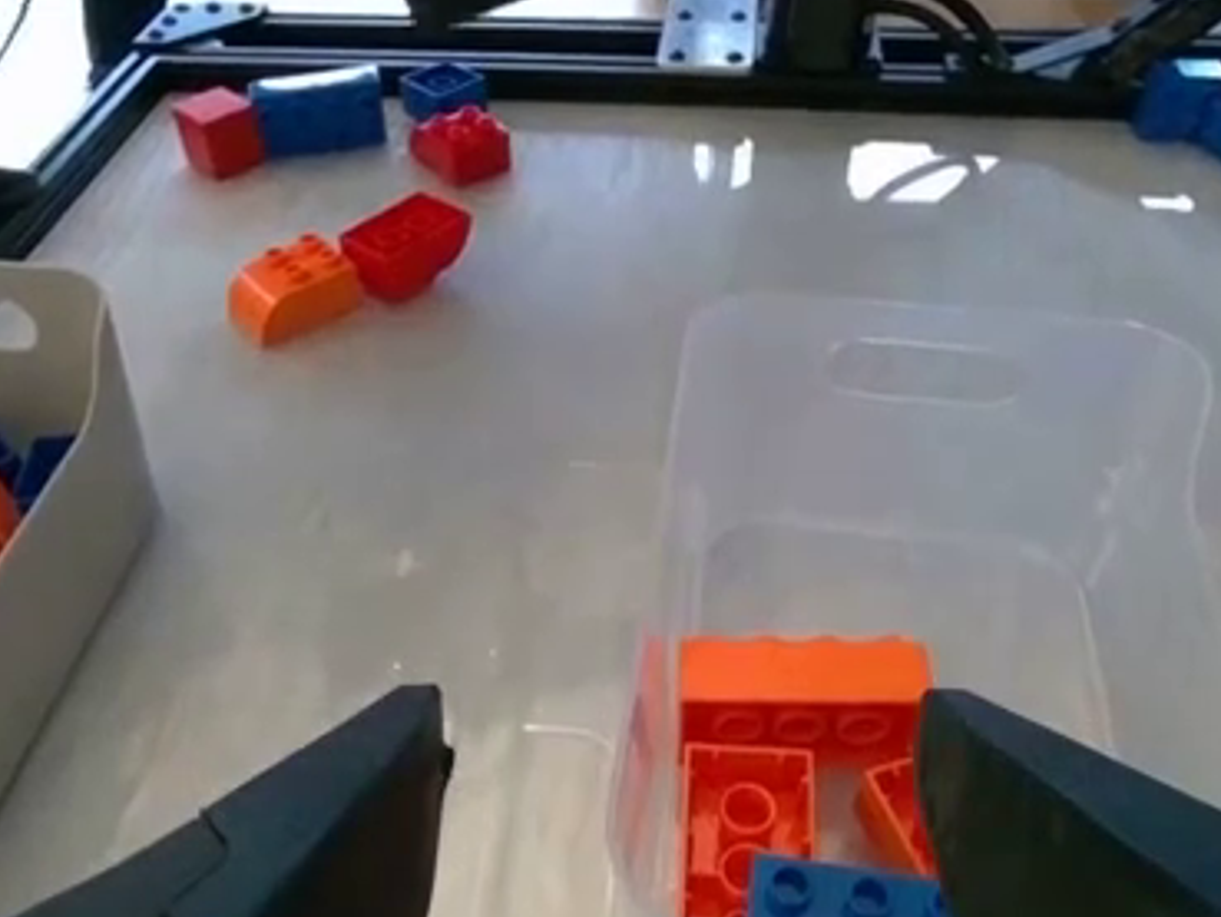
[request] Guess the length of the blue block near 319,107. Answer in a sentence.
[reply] The estimated length of the blue block near 319,107 is 2.4 inches.
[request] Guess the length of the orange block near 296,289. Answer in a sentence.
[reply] The estimated length of the orange block near 296,289 is 2.1 inches.
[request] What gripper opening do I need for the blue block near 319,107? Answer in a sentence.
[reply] To fit around the blue block near 319,107, the fingers should spread 1.4 inches.
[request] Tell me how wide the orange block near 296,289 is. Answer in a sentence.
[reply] The span of the orange block near 296,289 from edge to edge is 1.4 inches.
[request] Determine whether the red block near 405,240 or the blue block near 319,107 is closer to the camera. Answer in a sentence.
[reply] Comparing the red block near 405,240 and the blue block near 319,107, the smaller distance from the camera belongs to the red block.
